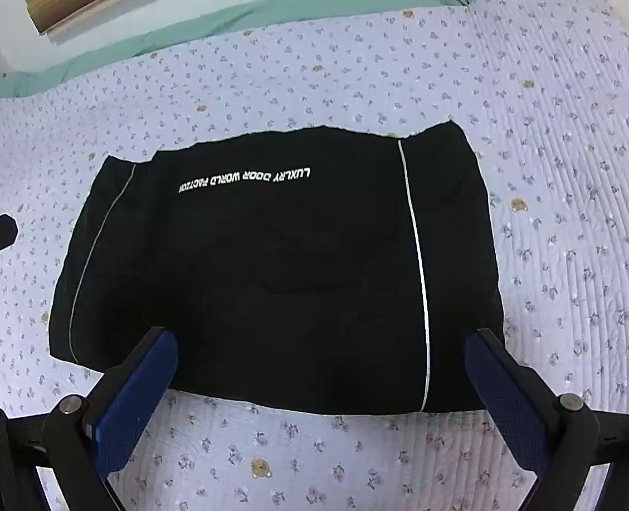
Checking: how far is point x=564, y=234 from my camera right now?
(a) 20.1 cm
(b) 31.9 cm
b
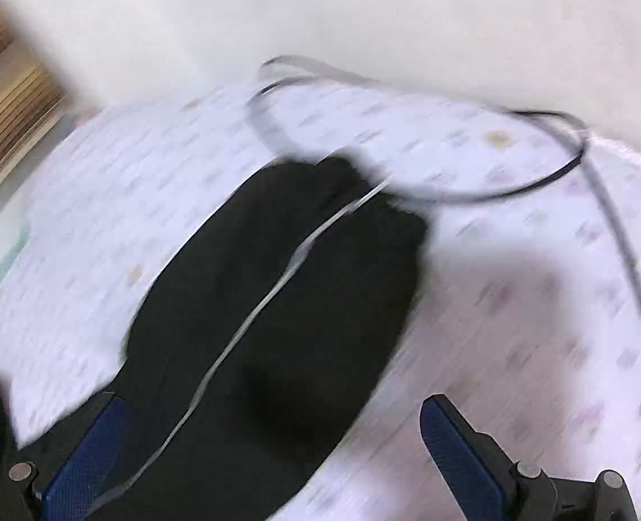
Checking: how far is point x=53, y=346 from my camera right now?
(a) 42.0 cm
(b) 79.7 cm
a
